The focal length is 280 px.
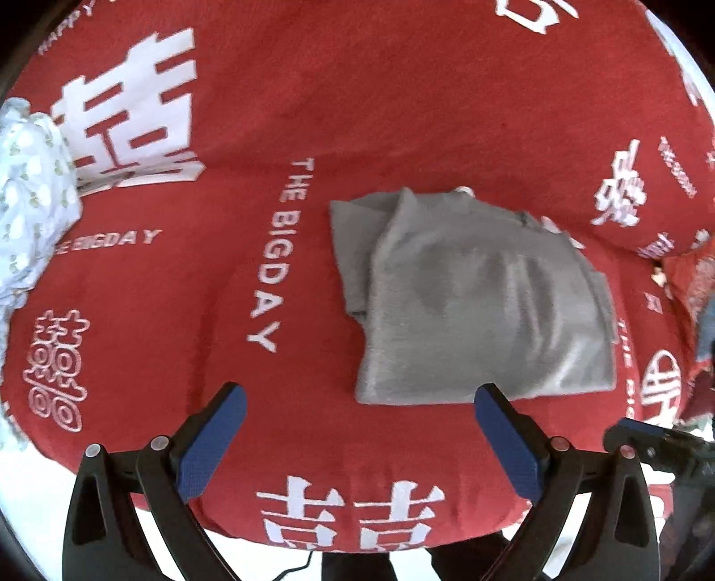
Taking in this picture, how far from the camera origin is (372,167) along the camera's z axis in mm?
359

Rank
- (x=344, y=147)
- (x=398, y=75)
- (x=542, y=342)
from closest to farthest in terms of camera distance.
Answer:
(x=398, y=75)
(x=542, y=342)
(x=344, y=147)

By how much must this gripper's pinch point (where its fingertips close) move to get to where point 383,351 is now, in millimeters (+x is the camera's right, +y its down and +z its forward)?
(22, 11, 128)

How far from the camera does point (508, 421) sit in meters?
0.08

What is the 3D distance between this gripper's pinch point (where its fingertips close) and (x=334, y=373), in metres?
0.14

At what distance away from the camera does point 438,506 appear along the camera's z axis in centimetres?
23.5

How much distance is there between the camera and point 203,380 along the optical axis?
26.1 centimetres

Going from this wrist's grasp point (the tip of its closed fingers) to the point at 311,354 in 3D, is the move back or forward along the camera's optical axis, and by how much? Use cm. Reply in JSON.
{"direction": "forward", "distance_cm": 13.9}

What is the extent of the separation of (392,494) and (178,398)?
251 mm

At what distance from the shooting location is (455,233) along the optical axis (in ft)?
1.10

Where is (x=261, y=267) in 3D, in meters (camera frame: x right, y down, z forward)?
(-0.116, -0.042, 0.309)

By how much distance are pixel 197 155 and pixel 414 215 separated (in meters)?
0.34

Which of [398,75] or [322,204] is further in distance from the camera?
[322,204]

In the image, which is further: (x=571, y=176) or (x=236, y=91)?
(x=571, y=176)

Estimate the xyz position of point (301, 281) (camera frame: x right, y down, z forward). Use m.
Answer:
(-0.065, -0.024, 0.302)

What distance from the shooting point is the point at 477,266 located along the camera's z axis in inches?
12.44

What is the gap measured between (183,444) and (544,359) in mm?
351

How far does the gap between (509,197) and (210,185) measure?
0.47 meters

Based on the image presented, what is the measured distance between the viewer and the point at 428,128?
11.49 inches

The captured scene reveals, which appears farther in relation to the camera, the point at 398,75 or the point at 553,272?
the point at 553,272

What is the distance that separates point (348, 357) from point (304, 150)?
279 millimetres

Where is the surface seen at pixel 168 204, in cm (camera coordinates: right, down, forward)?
(-28.7, -14.9, 32.1)

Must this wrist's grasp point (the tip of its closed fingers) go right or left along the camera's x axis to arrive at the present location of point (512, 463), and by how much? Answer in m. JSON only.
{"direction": "right", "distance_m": 0.051}

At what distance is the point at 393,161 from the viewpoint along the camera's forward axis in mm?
345

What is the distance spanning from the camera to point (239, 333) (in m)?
0.28

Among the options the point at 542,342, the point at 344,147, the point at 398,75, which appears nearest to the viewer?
the point at 398,75

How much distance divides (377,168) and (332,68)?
0.526ft
